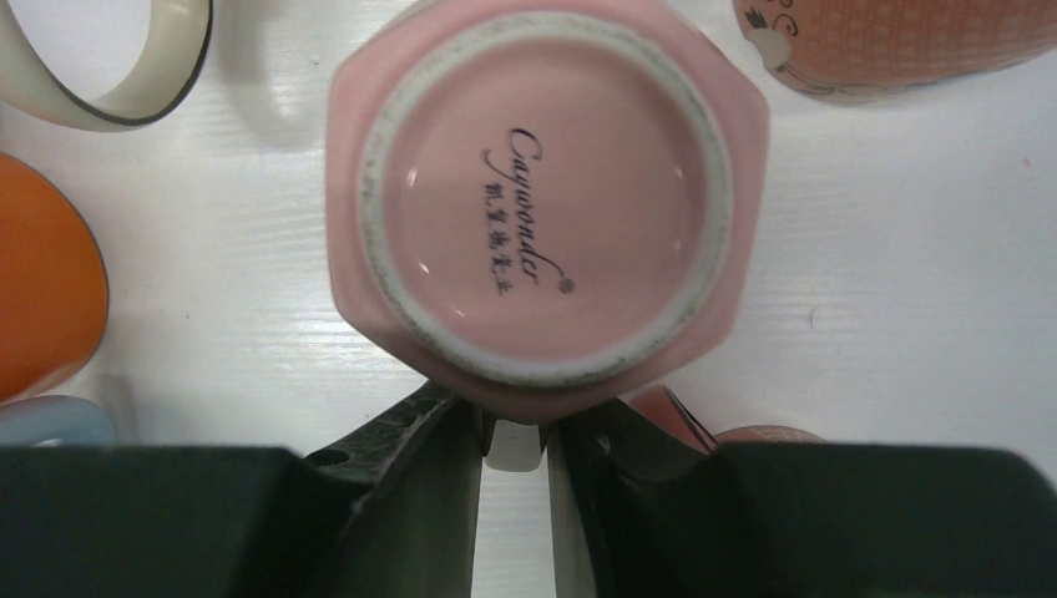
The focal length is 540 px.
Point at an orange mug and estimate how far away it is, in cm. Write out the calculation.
Pixel: (52, 274)
Endpoints: (54, 187), (54, 385)
Apparent size = 385 - 187 = 198 px
Real size ~ 6.4 cm
Depth = focal length * real size / apparent size = 540 * 6.4 / 198 = 17.5 cm
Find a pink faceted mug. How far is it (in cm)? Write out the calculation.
Pixel: (549, 125)
Endpoints: (327, 211), (757, 211)
Apparent size = 757 - 327 = 430 px
Real size ~ 5.7 cm
Depth = focal length * real size / apparent size = 540 * 5.7 / 430 = 7.2 cm
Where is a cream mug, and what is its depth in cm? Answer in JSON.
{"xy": [152, 90], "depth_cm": 13.3}
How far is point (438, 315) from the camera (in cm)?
7.2
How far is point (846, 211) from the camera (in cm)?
17.9
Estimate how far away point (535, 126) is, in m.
0.068
